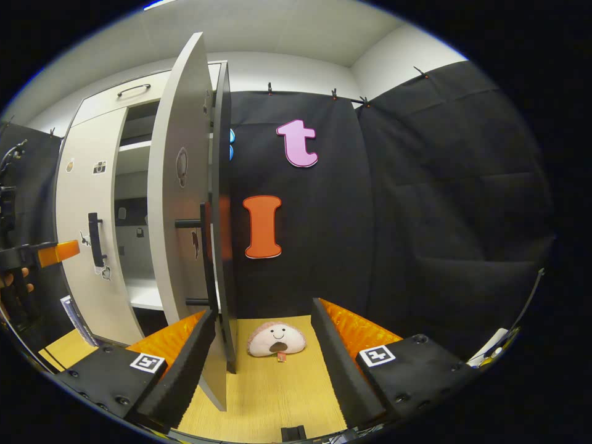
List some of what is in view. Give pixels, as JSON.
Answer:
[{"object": "wooden floor", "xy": [271, 401]}]

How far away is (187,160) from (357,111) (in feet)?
4.092

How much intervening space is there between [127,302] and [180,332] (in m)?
0.429

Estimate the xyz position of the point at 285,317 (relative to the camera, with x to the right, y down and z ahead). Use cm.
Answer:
(-3.3, 56.0, 91.8)

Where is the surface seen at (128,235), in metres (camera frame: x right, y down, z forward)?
(-0.665, 0.061, 0.580)

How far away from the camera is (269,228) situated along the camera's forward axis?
88.0 cm

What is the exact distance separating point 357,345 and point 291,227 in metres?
0.823

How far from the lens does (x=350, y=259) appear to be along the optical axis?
98.6 cm

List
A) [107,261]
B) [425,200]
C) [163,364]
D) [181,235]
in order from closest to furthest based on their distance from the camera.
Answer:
[163,364] → [181,235] → [107,261] → [425,200]

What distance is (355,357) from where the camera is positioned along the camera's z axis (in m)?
0.075

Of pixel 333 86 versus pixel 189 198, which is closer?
pixel 189 198

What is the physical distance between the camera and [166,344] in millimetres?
74

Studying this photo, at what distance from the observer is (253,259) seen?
866 millimetres

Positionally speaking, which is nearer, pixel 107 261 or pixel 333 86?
pixel 107 261

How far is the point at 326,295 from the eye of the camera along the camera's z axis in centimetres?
96.3

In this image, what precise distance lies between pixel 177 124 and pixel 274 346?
30.40 inches

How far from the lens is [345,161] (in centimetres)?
97.8

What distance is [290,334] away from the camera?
24.41 inches
